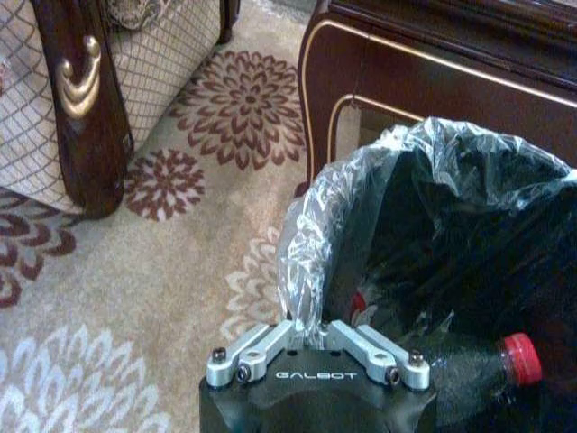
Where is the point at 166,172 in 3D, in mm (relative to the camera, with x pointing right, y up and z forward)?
(-359, 96, 830)

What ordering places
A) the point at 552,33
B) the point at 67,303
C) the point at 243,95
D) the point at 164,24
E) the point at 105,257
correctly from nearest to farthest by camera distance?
1. the point at 552,33
2. the point at 67,303
3. the point at 105,257
4. the point at 164,24
5. the point at 243,95

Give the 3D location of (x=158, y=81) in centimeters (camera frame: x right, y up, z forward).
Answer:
(-37.6, 28.5, 81.5)

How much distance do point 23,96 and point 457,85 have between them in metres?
0.775

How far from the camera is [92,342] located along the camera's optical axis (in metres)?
0.573

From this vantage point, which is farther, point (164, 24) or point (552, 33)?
point (164, 24)

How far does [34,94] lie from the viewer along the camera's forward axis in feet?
1.686

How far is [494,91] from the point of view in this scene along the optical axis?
1.716ft

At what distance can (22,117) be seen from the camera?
0.527m

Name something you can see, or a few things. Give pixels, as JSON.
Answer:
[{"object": "red cap", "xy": [518, 358]}]

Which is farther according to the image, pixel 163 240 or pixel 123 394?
pixel 163 240

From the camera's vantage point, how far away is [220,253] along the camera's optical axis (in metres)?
0.723

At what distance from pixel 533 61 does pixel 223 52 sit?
3.400ft

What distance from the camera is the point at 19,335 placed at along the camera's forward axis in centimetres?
55.9

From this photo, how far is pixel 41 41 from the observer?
1.599 feet

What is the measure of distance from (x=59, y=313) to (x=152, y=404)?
0.819 ft

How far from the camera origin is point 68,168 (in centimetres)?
58.3

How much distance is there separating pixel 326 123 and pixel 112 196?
53.2cm
